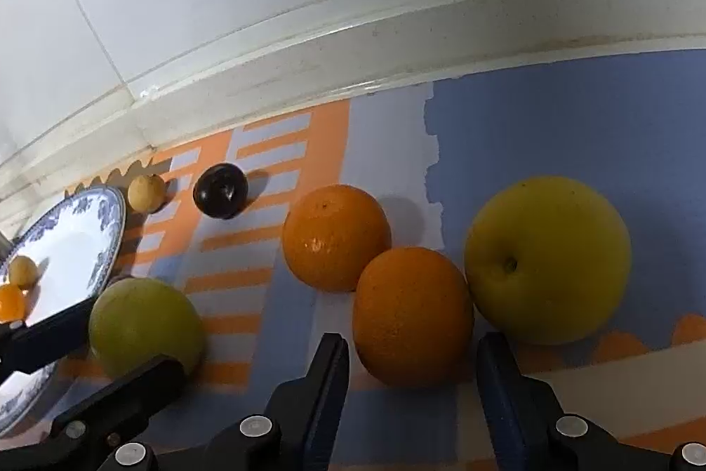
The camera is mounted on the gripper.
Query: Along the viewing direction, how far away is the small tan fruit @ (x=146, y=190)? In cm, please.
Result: 23.2 cm.
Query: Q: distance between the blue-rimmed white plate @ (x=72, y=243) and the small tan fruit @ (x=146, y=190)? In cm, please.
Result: 9.5 cm.
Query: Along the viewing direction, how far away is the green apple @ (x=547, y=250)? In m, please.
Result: 0.103 m.
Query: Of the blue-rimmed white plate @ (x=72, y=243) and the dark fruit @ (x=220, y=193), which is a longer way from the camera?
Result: The blue-rimmed white plate.
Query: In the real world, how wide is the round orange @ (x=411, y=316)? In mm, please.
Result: 33 mm.
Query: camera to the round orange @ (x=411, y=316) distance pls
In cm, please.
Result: 10.9 cm.
